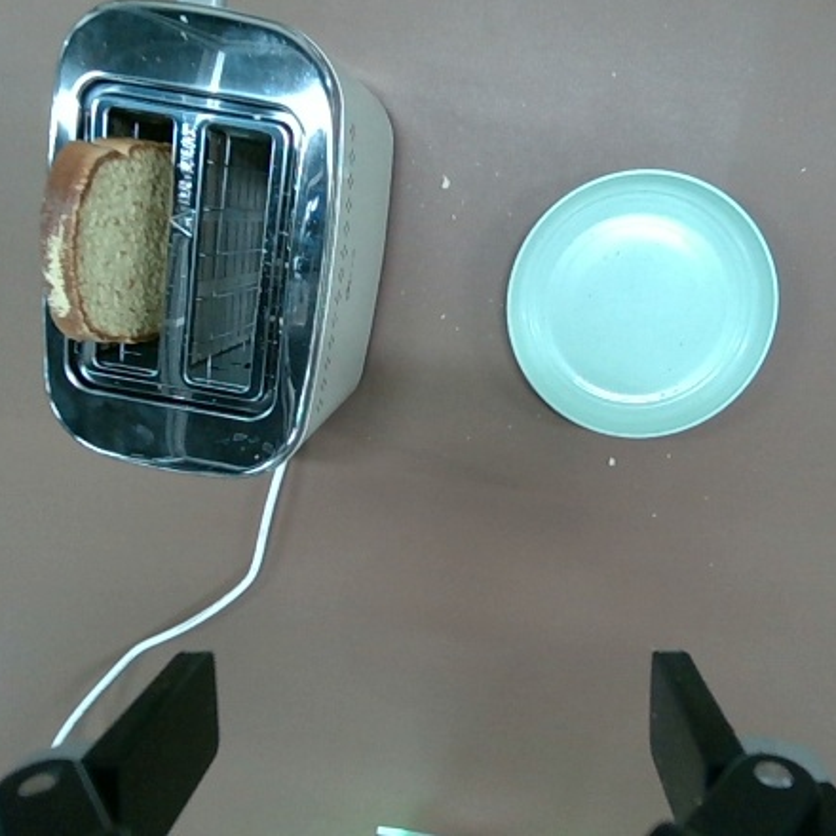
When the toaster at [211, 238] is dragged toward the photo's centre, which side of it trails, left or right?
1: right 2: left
2
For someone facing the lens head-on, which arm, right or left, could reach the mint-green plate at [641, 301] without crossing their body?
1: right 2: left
2
